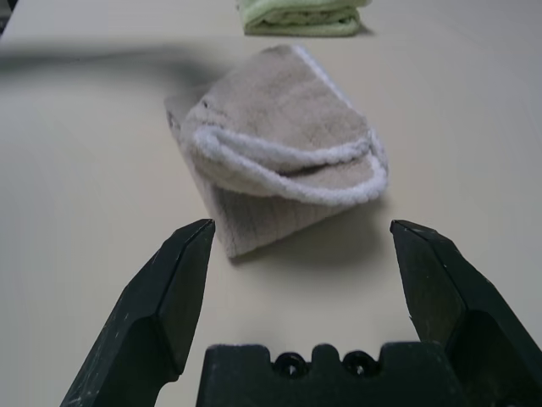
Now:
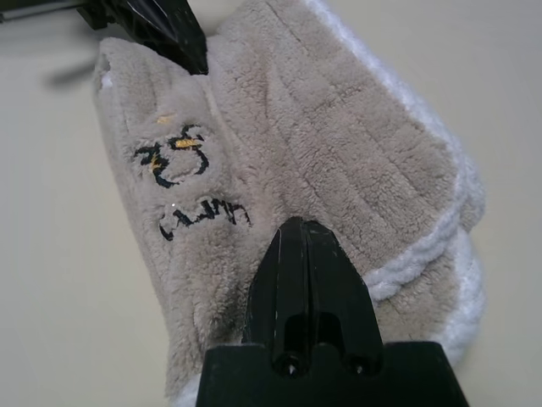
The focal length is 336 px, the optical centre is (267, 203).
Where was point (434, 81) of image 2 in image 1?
[382, 117]
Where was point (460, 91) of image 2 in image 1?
[398, 123]
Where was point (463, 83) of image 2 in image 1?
[401, 119]
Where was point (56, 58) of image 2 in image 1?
[155, 87]
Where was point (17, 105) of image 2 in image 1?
[136, 111]
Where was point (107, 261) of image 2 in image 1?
[180, 186]
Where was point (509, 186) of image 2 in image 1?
[409, 176]
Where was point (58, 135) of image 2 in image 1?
[157, 127]
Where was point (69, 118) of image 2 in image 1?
[163, 119]
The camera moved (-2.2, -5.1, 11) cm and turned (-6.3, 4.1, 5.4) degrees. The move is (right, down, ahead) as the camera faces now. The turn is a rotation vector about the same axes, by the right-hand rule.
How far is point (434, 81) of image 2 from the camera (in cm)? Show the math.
In image 1: (382, 117)
Lens distortion: small
With the camera's turn undone = (382, 117) rotated by (6.3, -4.1, -5.4) degrees = (349, 69)
Parallax in x = 349 - 434 = -85 px
Pixels from centre = 349 - 267 = 82 px
Depth = (focal length * move right - pixels from centre * move ahead) / parallax = (336 * (-2.2) - 82 * 11) / (-85) = (-739.2 - 902) / (-85) = -1641.2 / (-85) = 19.3 cm
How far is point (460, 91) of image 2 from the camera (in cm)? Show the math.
In image 1: (398, 123)
Lens distortion: small
With the camera's turn undone = (398, 123) rotated by (6.3, -4.1, -5.4) degrees = (365, 74)
Parallax in x = 365 - 460 = -95 px
Pixels from centre = 365 - 267 = 98 px
Depth = (focal length * move right - pixels from centre * move ahead) / parallax = (336 * (-2.2) - 98 * 11) / (-95) = (-739.2 - 1078) / (-95) = -1817.2 / (-95) = 19.1 cm
